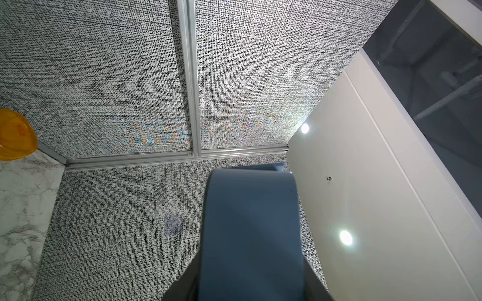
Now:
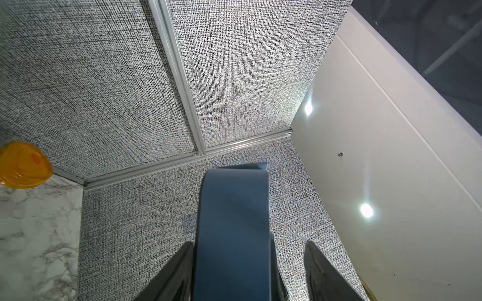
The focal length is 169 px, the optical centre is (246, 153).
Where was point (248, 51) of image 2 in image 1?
[262, 66]
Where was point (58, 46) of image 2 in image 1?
[73, 21]
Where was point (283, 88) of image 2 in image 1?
[287, 107]
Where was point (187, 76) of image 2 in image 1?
[198, 77]
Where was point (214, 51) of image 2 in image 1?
[229, 59]
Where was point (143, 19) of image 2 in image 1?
[167, 14]
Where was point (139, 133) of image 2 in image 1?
[137, 123]
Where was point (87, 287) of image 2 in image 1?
[47, 277]
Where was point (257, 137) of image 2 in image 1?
[254, 148]
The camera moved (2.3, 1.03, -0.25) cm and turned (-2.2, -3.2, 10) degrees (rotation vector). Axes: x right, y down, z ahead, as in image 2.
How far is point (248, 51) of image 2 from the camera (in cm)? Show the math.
In image 1: (262, 66)
Lens distortion: small, but non-square pixels can throw off triangulation
Estimated depth ≈ 46.0 cm
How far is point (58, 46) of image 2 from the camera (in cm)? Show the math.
In image 1: (73, 21)
Lens distortion: small, but non-square pixels can throw off triangulation
Estimated depth ≈ 32.4 cm
